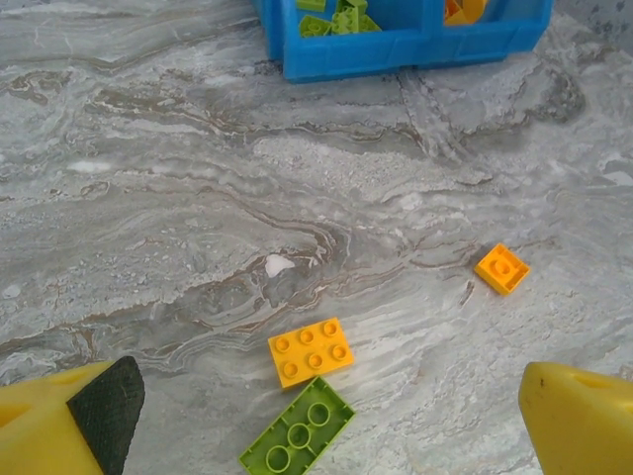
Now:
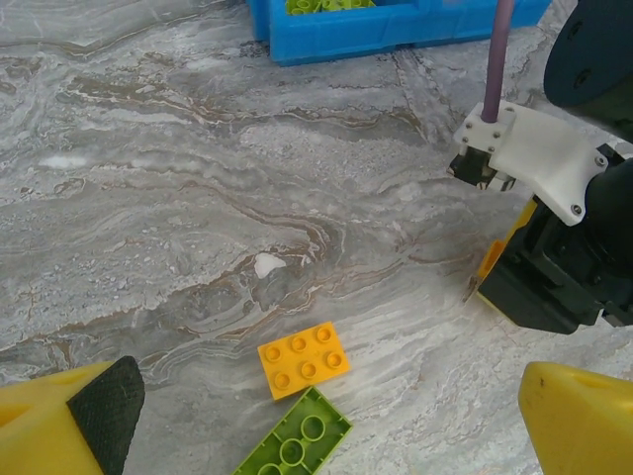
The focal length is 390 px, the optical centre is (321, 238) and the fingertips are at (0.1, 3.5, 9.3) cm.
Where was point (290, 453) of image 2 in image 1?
[297, 437]
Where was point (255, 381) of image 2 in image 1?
[264, 372]
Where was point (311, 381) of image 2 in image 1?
[317, 371]
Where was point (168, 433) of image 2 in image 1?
[183, 418]
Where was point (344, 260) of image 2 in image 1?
[349, 263]
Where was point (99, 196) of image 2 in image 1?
[122, 198]
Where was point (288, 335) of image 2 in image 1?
[296, 329]
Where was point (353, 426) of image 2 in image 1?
[356, 415]
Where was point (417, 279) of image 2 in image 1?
[418, 282]
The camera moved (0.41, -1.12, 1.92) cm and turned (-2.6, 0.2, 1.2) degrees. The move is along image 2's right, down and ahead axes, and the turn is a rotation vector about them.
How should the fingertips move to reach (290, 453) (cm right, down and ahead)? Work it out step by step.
Same point in image 1: (297, 437)
Lens distortion: small
Without the rotation = (297, 437) rotated by (2.6, -0.2, -1.2) degrees = (300, 416)
Disparity in y = 416 − 453 = -37 px
Pixels from centre = 416 − 238 = 178 px
Depth = (focal length × move down − pixels from centre × move ahead) / disparity = (390 × (-1.12) − 178 × 1.92) / (-37) = (-436.8 − 341.76) / (-37) = -778.56 / (-37) = 21.0 cm
Right of the camera ≈ -1.7 cm
Down from the camera ≈ 11.7 cm
Offset = (right, down, depth) − fingertips = (-1.7, 11.7, 21.0) − (0.1, 3.5, 9.3) = (-1.8, 8.2, 11.7) cm
Between the fingers? no
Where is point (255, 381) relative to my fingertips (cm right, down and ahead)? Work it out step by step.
Same point in image 1: (264, 372)
Lens distortion: small
Without the rotation = (264, 372) rotated by (2.6, -0.2, -1.2) degrees = (266, 354)
Disparity in y = 354 − 381 = -27 px
Pixels from centre = 354 − 238 = 116 px
Depth = (focal length × move down − pixels from centre × move ahead) / disparity = (390 × (-1.12) − 116 × 1.92) / (-27) = (-436.8 − 222.72) / (-27) = -659.52 / (-27) = 24.4 cm
Right of the camera = (x − centre x) × depth / focal length = (255 − 321) × 24.4 / 390 = -4.1 cm
Down from the camera = (y − centre y) × depth / focal length = (381 − 238) × 24.4 / 390 = 8.9 cm
Offset = (right, down, depth) − fingertips = (-4.1, 8.9, 24.4) − (0.1, 3.5, 9.3) = (-4.2, 5.4, 15.1) cm
Between the fingers? no
